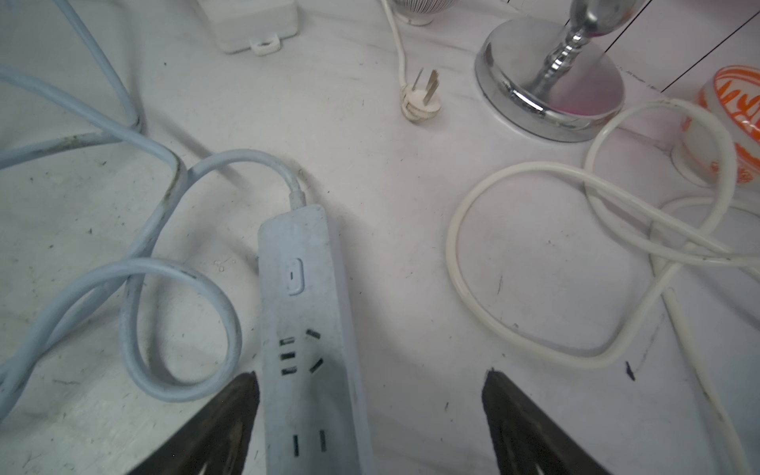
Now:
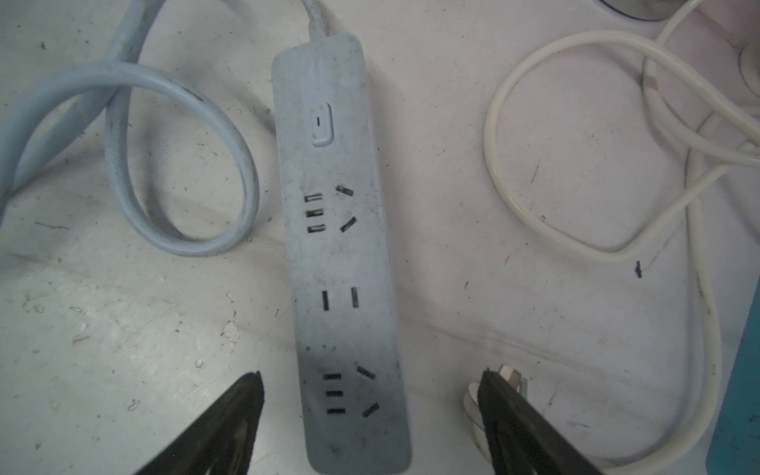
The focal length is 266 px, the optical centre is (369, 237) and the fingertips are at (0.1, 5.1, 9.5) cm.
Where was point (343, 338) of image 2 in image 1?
out of view
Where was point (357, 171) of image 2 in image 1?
[323, 316]
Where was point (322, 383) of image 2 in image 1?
out of view
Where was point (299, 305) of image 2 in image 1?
[272, 452]
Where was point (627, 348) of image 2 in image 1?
[642, 467]
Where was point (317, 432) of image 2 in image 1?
out of view
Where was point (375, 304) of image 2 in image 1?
[342, 447]
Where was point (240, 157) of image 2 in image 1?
[225, 315]
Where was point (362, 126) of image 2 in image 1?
[327, 276]
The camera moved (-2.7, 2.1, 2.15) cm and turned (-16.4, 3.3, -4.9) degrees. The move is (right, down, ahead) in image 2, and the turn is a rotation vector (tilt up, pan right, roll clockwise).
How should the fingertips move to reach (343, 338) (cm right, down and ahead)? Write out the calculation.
Match in image 1: out of view, so can't triangulate
Depth ≈ 10.8 cm
Right of the camera ≈ -1.0 cm
Down from the camera ≈ 3.8 cm
Offset = (right, down, depth) − fingertips = (-1.0, 3.8, 10.8) − (0.1, 5.1, 9.5) = (-1.1, -1.3, 1.3) cm
Would the fingertips close on that exact spot? no
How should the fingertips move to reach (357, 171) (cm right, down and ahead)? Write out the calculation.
Match in image 1: (323, 316)
Lens distortion: small, but non-square pixels can throw off triangulation
Depth ≈ 11.2 cm
Right of the camera ≈ -0.5 cm
Down from the camera ≈ -2.6 cm
Offset = (right, down, depth) − fingertips = (-0.5, -2.6, 11.2) − (0.1, 5.1, 9.5) = (-0.6, -7.7, 1.7) cm
Would the fingertips close on that exact spot? no
